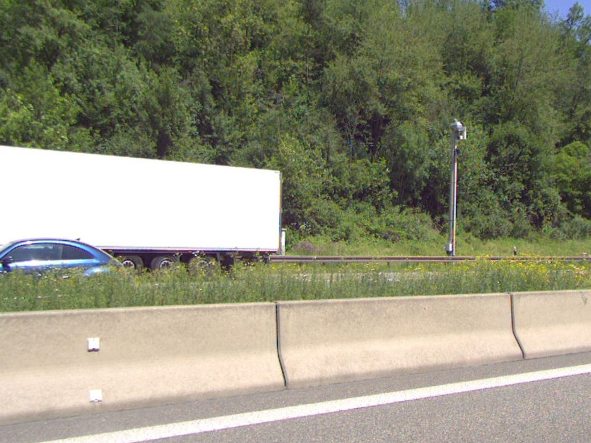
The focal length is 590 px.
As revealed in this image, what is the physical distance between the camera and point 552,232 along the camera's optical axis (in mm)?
49250

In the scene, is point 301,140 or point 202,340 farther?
point 301,140

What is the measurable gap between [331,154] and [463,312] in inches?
1323

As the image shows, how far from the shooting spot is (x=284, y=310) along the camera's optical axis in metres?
6.09

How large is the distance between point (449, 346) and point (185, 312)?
3.32 m

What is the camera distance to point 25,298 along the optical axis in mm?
5565

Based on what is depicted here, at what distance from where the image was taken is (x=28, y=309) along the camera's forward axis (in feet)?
17.8

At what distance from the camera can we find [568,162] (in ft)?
178

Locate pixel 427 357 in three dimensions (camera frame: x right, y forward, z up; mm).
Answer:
(1538, 6835, -1516)

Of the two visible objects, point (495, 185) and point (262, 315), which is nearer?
point (262, 315)

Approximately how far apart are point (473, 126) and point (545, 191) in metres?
8.17

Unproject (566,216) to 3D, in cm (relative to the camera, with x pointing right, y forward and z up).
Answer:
(2354, 5114, 44)

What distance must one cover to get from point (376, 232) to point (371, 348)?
1289 inches

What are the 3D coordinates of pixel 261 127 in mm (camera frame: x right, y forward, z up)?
(-2402, 42483, 6448)

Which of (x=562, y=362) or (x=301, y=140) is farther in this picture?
(x=301, y=140)

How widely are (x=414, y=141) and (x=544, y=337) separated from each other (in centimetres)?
3707

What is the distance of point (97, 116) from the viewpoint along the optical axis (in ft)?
115

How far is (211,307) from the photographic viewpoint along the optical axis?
5.72 meters

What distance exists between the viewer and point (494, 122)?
5878 cm

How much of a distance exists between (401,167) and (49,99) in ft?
79.2

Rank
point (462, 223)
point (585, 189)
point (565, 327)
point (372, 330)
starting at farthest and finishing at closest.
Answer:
point (585, 189), point (462, 223), point (565, 327), point (372, 330)

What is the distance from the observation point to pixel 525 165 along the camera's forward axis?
50.6 meters

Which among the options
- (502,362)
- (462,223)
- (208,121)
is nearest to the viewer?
(502,362)
